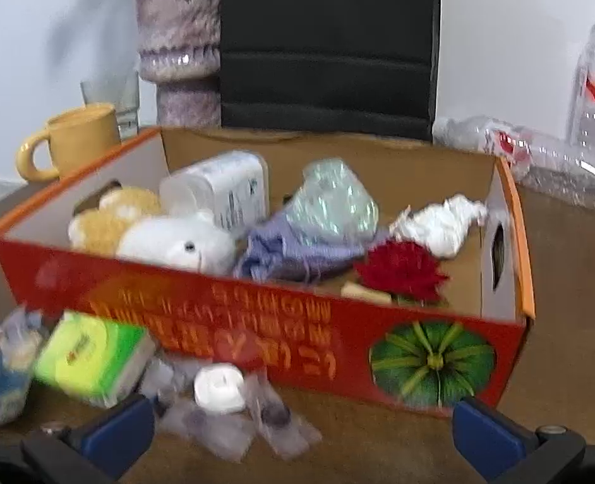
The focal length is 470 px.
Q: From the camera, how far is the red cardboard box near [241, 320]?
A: Depth: 8.9 inches.
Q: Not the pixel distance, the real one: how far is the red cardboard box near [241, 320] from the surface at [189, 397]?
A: Straight line: 2.1 inches.
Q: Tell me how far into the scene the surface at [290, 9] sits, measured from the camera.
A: Close to 19.3 inches.
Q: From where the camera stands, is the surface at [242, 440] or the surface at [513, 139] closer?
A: The closer one is the surface at [242, 440].
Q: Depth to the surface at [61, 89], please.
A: About 32.3 inches from the camera.
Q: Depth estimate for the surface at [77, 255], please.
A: That's 9.6 inches.
